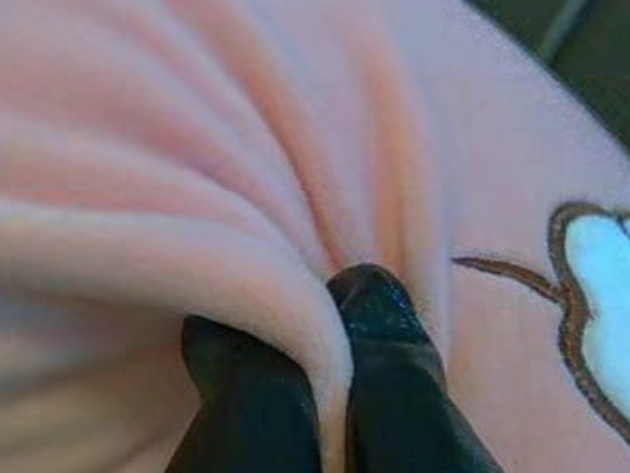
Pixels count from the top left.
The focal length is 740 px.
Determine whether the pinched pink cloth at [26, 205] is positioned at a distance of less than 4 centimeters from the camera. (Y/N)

N

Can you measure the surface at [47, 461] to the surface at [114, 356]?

2.1 centimeters

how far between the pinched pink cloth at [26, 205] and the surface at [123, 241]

Approximately 1.7 centimeters.

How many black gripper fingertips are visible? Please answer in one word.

Two

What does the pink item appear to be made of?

It appears to be made of a soft, fleece-like fabric.

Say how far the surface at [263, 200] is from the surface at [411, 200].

About 2.8 centimeters apart.

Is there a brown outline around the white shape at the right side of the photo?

Yes, there is.

